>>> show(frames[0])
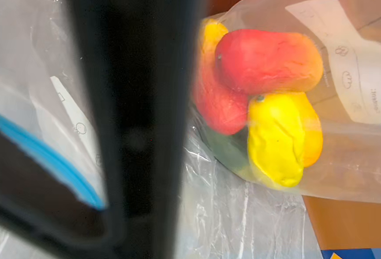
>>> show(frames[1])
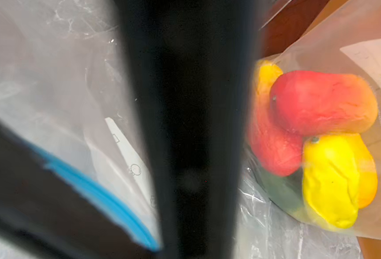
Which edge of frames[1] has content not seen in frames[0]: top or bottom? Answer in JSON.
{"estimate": "top"}
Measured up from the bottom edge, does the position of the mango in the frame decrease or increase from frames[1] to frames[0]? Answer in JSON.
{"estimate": "increase"}
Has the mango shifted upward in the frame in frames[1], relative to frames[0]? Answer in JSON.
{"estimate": "no"}
